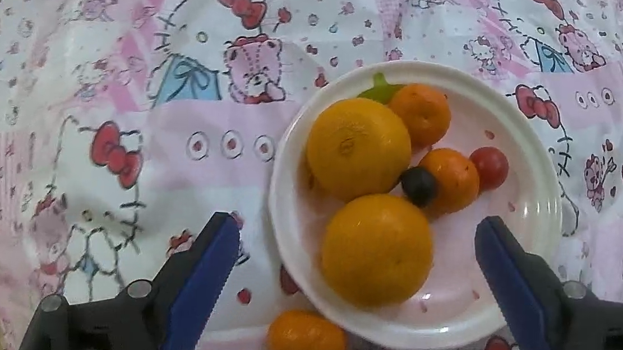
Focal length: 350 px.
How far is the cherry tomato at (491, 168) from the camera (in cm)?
24.4
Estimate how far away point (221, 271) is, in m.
0.094
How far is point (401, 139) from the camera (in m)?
0.199
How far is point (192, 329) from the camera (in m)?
0.069
